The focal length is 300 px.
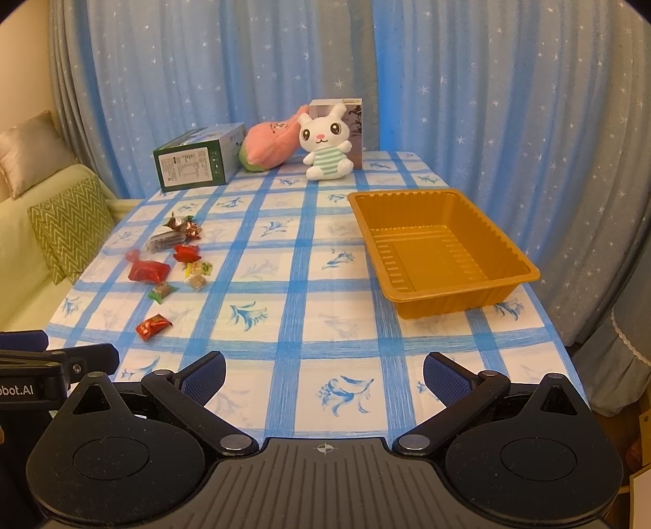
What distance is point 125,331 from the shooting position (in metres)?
0.37

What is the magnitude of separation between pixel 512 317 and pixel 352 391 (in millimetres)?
241

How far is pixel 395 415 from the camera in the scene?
272 mm

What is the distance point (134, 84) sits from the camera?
0.94 meters

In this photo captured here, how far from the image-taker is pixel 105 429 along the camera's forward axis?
0.166ft

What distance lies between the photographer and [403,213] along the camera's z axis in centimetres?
52.1

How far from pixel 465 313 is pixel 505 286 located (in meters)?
0.07

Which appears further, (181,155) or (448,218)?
(181,155)

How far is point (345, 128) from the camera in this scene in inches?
25.87

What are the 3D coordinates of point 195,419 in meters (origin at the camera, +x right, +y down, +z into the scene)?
(-0.031, 0.033, 0.063)

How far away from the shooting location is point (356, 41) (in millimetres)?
688

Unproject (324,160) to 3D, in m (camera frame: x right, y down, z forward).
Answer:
(0.001, -0.283, 0.680)

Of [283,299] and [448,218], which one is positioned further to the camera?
[448,218]

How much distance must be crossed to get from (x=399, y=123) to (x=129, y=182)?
4.307ft

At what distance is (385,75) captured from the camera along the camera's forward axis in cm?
78.6

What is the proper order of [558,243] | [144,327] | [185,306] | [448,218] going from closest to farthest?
[144,327]
[185,306]
[448,218]
[558,243]

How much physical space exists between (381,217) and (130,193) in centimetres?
142.6

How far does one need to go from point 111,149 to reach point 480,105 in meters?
1.62

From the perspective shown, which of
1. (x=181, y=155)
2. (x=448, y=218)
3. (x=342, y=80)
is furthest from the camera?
(x=342, y=80)

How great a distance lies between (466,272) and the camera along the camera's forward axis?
432 mm

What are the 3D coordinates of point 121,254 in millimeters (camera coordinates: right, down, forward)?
(-412, -55, 522)

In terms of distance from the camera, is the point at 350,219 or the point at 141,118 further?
the point at 141,118

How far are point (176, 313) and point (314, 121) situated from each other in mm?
535
